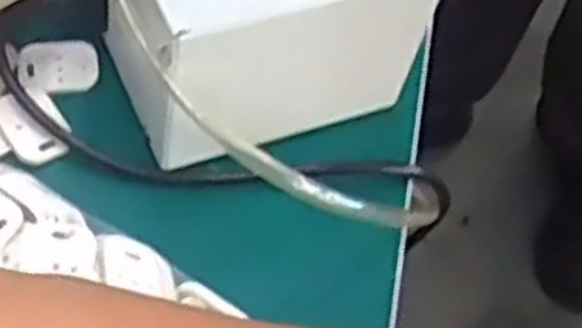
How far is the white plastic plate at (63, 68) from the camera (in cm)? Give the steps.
Edges: (17, 72), (99, 64)
Actual size: about 4.2 cm
Apparent size = sqrt((99 - 17)^2 + (72 - 64)^2) = 82 px
Focal length: about 970 px
Distance = focal length * actual size / apparent size = 970 * 4.2 / 82 = 49.7 cm
